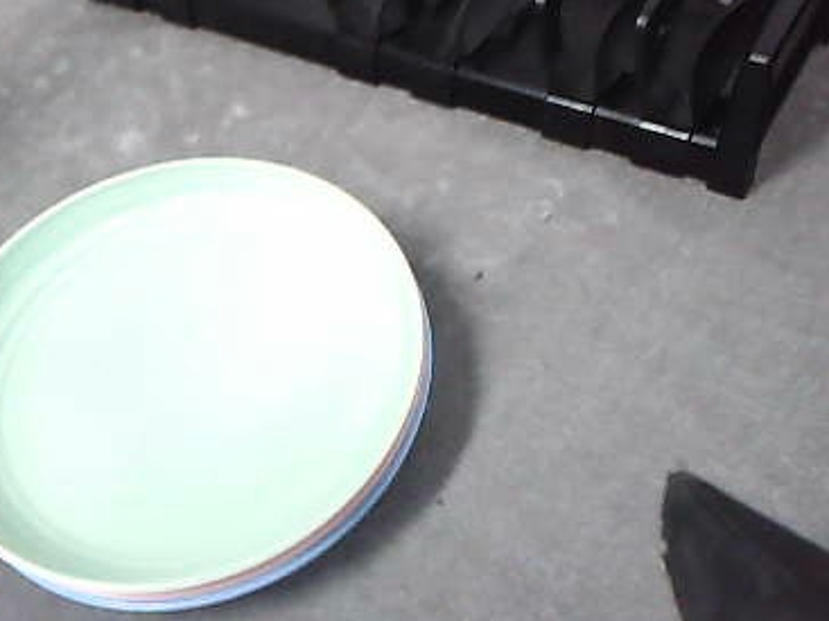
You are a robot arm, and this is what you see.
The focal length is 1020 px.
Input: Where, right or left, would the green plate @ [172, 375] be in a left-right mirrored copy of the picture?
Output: right
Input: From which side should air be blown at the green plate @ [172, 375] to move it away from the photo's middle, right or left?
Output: right
